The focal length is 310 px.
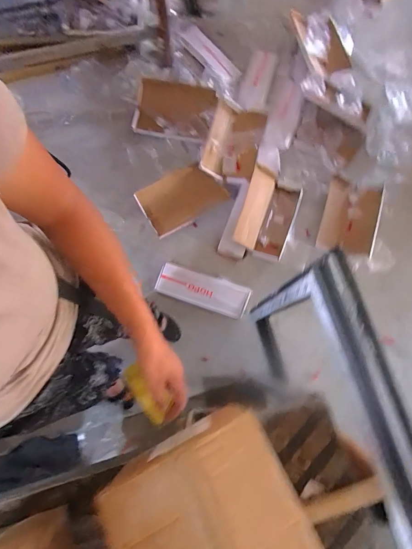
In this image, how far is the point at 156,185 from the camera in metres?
1.505

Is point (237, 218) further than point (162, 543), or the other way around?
point (237, 218)

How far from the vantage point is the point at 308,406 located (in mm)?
582

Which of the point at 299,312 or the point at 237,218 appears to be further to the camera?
the point at 237,218

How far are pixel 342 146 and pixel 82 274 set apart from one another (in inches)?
66.72

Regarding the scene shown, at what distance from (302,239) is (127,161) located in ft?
3.219

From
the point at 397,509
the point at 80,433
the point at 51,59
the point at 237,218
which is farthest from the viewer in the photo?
the point at 51,59

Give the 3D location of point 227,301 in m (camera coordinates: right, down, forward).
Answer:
(0.103, 0.124, 1.421)

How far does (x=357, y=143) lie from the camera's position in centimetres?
163.0

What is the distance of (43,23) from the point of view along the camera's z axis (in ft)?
5.991

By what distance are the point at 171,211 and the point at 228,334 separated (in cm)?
67.0

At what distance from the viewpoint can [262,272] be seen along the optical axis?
4.803 ft

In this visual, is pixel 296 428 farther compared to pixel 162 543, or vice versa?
pixel 296 428

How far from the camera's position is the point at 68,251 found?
411 mm

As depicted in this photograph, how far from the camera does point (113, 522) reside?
375mm

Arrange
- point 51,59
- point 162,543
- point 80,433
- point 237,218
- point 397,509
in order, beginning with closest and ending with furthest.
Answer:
point 162,543 < point 397,509 < point 80,433 < point 237,218 < point 51,59

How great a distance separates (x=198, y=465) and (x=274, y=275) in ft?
3.677

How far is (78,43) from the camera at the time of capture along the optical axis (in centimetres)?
179.6

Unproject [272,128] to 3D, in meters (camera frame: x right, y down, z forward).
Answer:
(0.354, -0.779, 1.650)

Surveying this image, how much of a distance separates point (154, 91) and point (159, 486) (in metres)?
1.873

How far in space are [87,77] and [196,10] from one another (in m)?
0.762

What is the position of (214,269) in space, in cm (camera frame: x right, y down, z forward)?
(4.4, -2.5, 151.1)

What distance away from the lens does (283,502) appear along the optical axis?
401mm
